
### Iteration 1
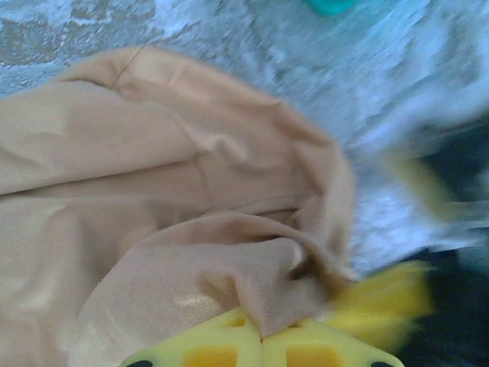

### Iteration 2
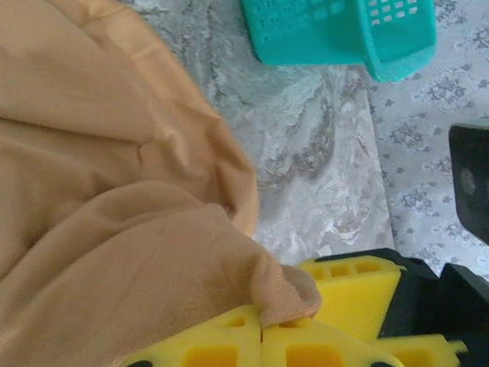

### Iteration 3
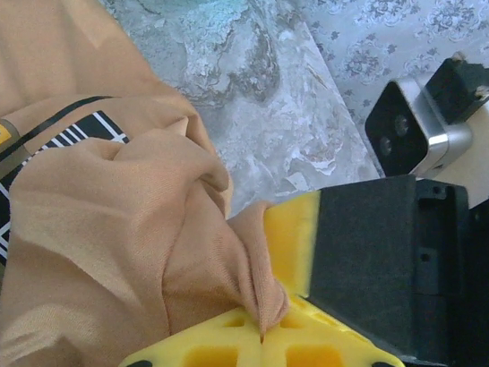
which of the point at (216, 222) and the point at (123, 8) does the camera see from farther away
point at (123, 8)
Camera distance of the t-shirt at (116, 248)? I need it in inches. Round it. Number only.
4
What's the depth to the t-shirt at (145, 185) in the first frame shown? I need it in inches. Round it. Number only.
7
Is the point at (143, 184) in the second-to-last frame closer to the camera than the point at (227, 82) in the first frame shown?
Yes.
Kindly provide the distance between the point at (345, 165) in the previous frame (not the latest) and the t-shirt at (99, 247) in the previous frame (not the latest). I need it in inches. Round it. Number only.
14
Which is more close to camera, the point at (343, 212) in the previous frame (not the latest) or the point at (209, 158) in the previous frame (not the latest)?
point at (209, 158) in the previous frame (not the latest)
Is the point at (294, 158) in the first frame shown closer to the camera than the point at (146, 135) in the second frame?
No.
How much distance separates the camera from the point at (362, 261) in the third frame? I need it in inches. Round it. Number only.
4
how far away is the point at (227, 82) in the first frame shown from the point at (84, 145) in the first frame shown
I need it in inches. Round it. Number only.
4
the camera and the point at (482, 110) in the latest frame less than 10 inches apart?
Yes.
